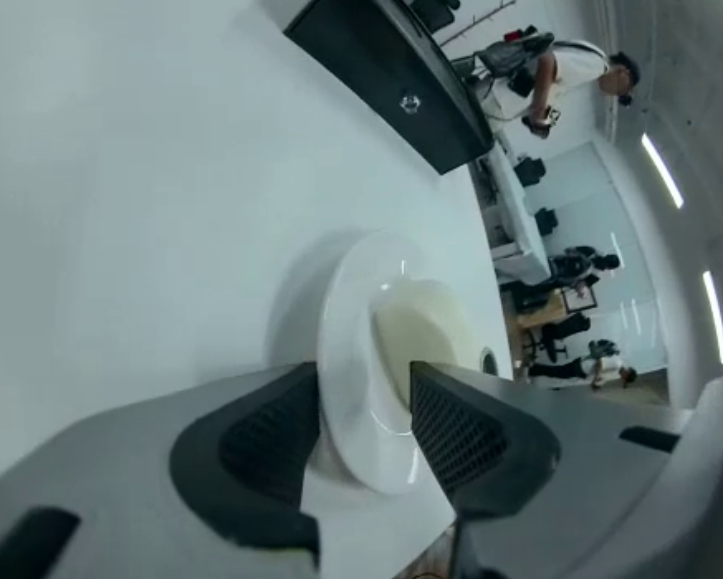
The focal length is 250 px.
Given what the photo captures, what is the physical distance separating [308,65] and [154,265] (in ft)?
0.586

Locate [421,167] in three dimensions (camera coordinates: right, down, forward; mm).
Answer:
(66, -133, 249)

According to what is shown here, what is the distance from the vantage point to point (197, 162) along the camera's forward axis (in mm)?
84

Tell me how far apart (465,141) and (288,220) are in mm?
228

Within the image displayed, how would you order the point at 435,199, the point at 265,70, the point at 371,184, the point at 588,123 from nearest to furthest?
the point at 265,70 → the point at 371,184 → the point at 435,199 → the point at 588,123

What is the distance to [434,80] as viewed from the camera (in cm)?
16.3

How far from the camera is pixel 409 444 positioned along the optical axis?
148 millimetres

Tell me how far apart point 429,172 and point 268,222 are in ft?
0.733

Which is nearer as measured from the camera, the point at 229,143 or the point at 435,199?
the point at 229,143

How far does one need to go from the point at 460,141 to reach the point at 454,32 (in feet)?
12.055

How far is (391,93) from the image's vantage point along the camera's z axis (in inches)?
7.02

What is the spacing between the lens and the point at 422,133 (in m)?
0.223

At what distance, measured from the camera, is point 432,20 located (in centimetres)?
169.9

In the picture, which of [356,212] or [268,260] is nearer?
[268,260]

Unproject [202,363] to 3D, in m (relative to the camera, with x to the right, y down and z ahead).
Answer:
(-0.055, 0.027, 0.080)

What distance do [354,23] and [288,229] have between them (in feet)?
0.540

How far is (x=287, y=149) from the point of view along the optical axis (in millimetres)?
119

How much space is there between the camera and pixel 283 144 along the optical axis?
118mm

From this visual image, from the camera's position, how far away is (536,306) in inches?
125.24

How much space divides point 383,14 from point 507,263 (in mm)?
1340

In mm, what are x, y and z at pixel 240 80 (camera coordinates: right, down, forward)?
(-68, -111, 99)

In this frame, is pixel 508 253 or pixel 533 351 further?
pixel 533 351

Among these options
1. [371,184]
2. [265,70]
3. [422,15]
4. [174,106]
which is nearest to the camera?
[174,106]
